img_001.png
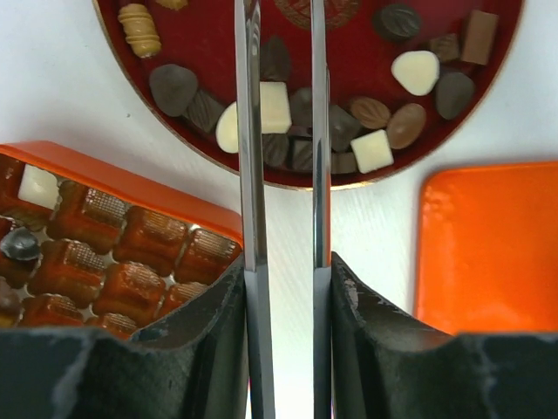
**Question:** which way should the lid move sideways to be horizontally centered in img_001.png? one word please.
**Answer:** left

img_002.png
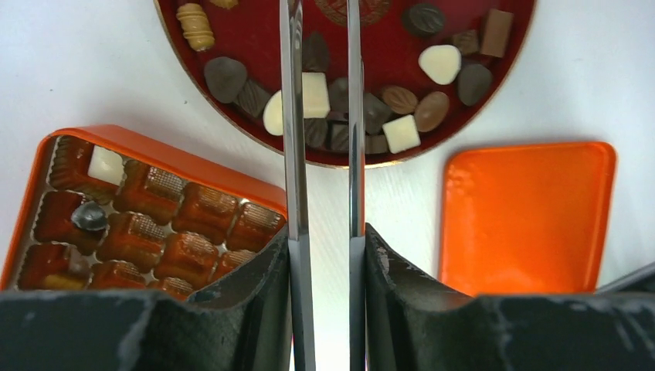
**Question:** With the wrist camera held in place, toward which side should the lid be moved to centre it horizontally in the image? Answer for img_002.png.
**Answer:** left

